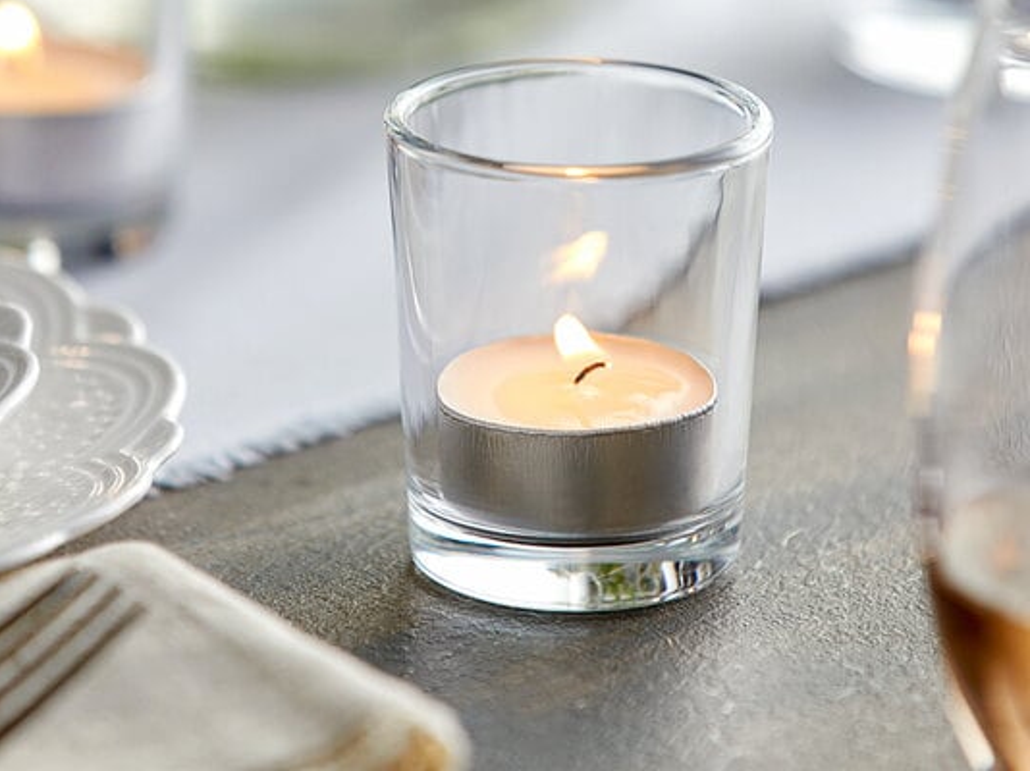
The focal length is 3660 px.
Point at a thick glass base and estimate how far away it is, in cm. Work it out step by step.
Location: (573, 563)
Opposite edges: (415, 563), (731, 563)
Apparent span = 731 - 415 = 316 px
True span ~ 3.8 cm
Depth = focal length * true span / apparent span = 3660 * 3.8 / 316 = 44.0 cm
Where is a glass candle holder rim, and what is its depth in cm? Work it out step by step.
Location: (581, 172)
Opposite edges: (384, 114), (770, 126)
Apparent span = sqrt((770 - 384)**2 + (126 - 114)**2) = 386 px
True span ~ 4.6 cm
Depth = focal length * true span / apparent span = 3660 * 4.6 / 386 = 43.6 cm
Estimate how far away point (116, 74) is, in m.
0.58
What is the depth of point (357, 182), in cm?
60.9
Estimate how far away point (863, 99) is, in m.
0.65
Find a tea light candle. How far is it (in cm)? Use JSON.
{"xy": [26, 116], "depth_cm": 56.0}
